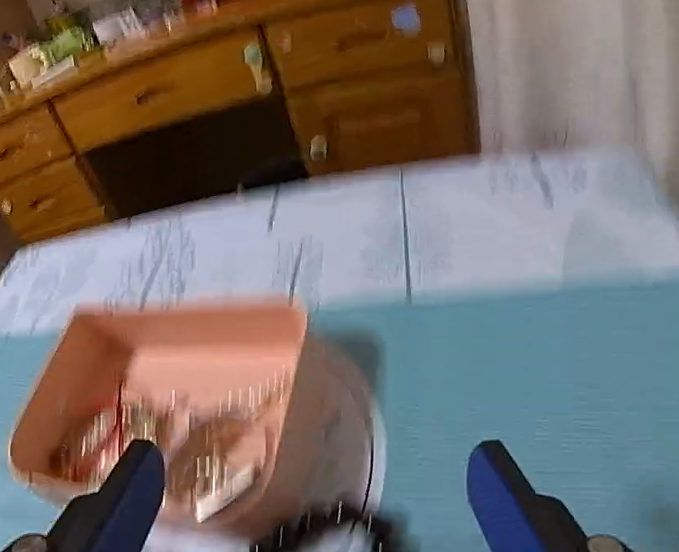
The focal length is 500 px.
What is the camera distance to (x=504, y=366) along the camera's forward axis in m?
0.261

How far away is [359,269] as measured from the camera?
34.3 cm

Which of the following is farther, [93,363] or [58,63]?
[58,63]

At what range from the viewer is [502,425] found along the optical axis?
0.775 feet

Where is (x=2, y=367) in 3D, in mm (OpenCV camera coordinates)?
(-299, 76, 363)

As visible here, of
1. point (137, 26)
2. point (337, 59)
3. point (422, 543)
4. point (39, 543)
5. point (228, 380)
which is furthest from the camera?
point (137, 26)

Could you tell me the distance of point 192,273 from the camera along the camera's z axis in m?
0.385

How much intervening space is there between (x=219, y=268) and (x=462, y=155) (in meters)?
0.727

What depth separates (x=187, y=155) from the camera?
1.400m

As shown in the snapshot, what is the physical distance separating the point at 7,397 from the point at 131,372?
13.1 centimetres

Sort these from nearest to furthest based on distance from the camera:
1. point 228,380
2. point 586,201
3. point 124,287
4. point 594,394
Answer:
point 594,394 → point 228,380 → point 586,201 → point 124,287

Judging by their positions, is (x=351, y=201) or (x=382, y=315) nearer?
(x=382, y=315)

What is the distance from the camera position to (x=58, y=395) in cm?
28.1

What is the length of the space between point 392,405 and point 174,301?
0.192 meters

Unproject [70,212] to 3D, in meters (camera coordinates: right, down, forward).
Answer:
(-0.656, -0.167, 1.089)

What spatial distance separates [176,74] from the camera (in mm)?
866

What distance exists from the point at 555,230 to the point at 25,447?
37.7cm

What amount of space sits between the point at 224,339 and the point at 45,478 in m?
0.147

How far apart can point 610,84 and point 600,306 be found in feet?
0.957

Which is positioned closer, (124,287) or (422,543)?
(422,543)

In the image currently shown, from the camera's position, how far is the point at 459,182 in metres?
0.390

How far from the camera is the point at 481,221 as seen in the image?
350 mm

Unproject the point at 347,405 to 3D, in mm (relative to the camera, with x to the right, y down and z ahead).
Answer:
(5, 71, 267)
